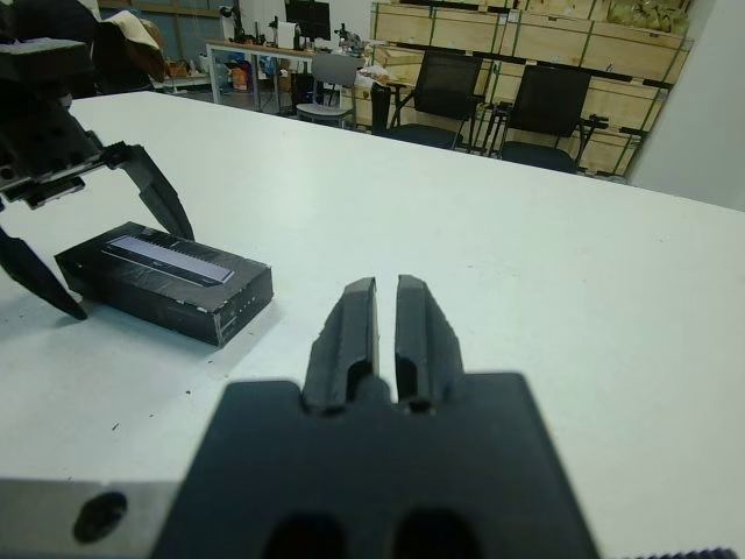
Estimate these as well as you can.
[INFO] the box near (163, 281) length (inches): 5
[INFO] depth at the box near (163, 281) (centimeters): 21
